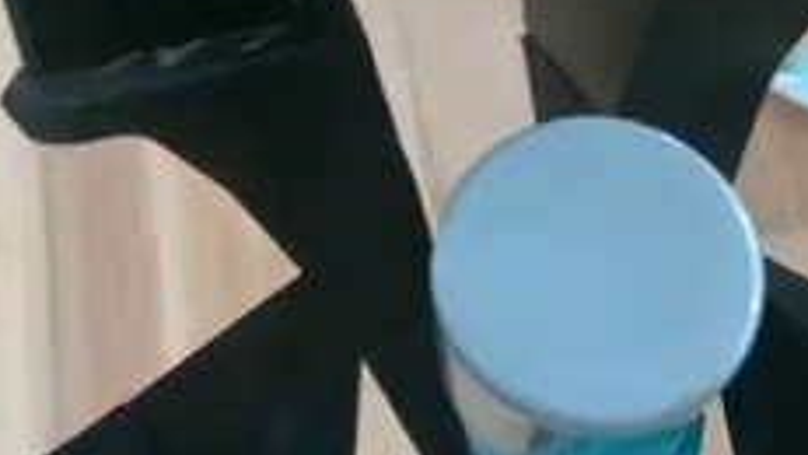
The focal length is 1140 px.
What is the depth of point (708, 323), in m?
0.08
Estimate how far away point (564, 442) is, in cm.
7.8
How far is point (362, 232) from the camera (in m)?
0.11
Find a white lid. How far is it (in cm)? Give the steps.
Position in the image: (596, 260)
Endpoints: (435, 274), (760, 274)
Span in the image = 760 - 435 = 325 px
Real span ≈ 2.2 cm
Depth = focal length · real span / span in the image = 1140 · 2.2 / 325 = 7.7 cm
